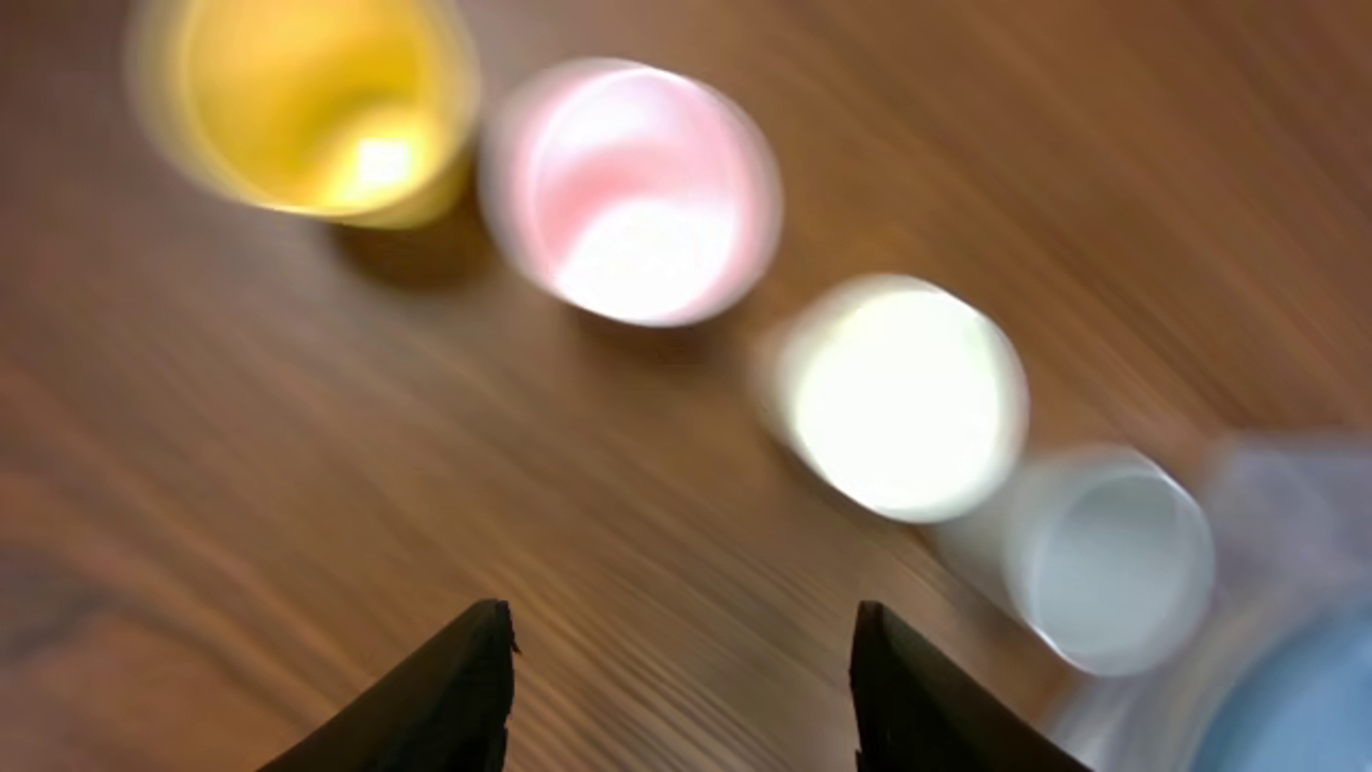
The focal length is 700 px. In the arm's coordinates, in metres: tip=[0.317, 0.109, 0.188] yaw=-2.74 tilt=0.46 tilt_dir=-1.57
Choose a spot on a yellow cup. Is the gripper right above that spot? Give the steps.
Yellow cup: at (307, 95)
Going straight down, the gripper lands at: (594, 449)
Error right in the image ≈ -0.109 m
Error up in the image ≈ 0.137 m
Image right, in the arm's axes = (cos(yaw), sin(yaw)) = (cos(-2.74), sin(-2.74)) = (-0.920, -0.391)
Image up, in the arm's axes = (-sin(yaw), cos(yaw)) = (0.391, -0.920)
Move = error right × image right + error up × image up = -0.109 × (-0.920, -0.391) + 0.137 × (0.391, -0.920) = (0.154, -0.083) m
Goal = tip + move = (0.317, 0.109) + (0.154, -0.083) = (0.471, 0.026) m
Distance to move = √(0.154² + (-0.083)²) = 0.175 m
Lined up (within 0.02 m)? 0.175 ≥ 0.02, so no
